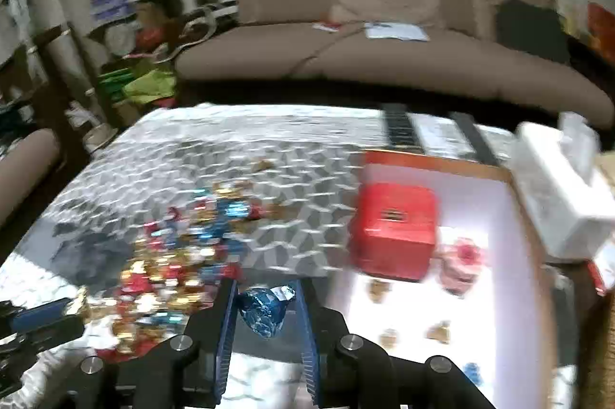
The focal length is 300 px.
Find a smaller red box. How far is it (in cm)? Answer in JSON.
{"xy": [395, 230], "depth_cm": 23.2}
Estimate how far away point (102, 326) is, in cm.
28.4
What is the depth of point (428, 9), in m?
0.901
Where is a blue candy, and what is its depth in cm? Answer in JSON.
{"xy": [266, 311], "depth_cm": 11.4}
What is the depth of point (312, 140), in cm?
46.0
